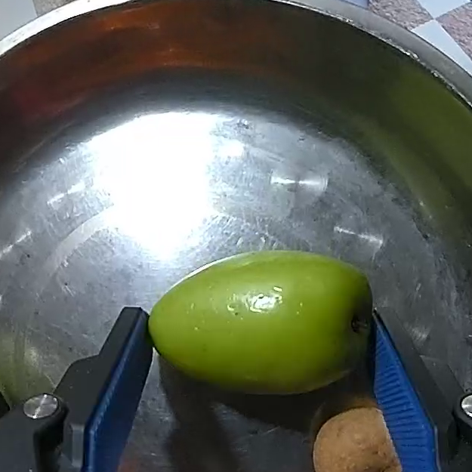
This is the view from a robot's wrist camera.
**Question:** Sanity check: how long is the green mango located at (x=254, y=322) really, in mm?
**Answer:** 54 mm

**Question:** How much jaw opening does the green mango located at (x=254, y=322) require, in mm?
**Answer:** 34 mm

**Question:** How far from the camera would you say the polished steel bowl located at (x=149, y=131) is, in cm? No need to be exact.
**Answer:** 15 cm

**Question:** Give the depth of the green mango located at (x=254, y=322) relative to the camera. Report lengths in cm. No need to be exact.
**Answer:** 10 cm

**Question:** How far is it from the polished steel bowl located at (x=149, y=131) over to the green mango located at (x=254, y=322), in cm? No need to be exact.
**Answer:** 8 cm

